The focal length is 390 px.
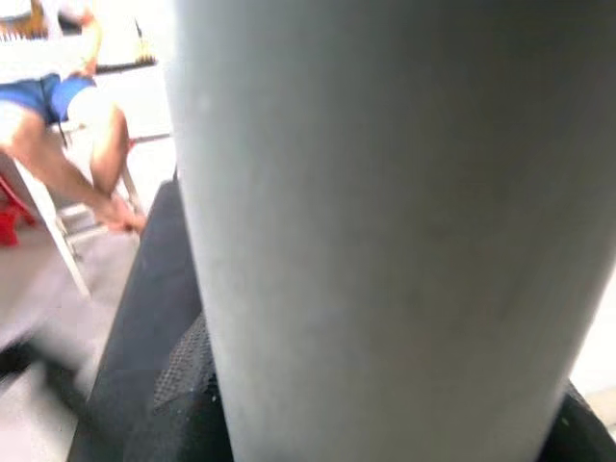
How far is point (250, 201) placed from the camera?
0.048 meters

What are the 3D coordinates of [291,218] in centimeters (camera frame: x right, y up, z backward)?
(-0.2, 0.1, -4.7)

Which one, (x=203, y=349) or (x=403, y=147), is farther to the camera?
(x=203, y=349)

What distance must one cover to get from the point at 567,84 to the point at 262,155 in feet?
0.107

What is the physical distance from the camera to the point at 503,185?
0.043 m

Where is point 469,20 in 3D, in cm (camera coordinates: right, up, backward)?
(1.5, 2.0, -3.7)

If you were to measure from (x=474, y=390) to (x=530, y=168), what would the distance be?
0.102 feet

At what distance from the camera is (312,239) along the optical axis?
0.047m

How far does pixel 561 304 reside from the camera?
5.1 centimetres

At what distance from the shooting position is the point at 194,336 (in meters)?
0.068

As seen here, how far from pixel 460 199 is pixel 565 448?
48 millimetres

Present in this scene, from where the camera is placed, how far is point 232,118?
0.147ft

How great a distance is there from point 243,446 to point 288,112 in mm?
52

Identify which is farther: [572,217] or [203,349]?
[203,349]

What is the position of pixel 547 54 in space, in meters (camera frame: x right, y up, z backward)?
(0.023, 0.017, -0.038)

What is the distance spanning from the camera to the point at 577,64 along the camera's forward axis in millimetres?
39

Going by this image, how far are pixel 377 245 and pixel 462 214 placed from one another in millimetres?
10

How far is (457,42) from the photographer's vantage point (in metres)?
0.038

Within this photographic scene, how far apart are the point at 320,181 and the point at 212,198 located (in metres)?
0.015

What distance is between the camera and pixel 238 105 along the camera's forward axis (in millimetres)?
44
